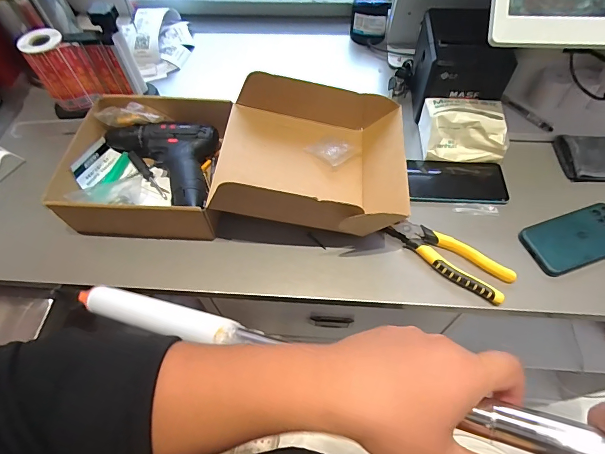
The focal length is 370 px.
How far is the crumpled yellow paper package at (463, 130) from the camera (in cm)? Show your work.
Endpoints: (418, 130), (508, 130)
Physical span ~ 14.1 cm
Apparent span = 508 - 418 = 90 px
Depth = focal length * physical span / apparent span = 370 * 14.1 / 90 = 58.0 cm
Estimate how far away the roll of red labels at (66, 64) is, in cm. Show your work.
Endpoints: (35, 30), (89, 109)
Physical span ~ 16.2 cm
Apparent span = sqrt((89 - 35)**2 + (109 - 30)**2) = 96 px
Depth = focal length * physical span / apparent span = 370 * 16.2 / 96 = 62.4 cm
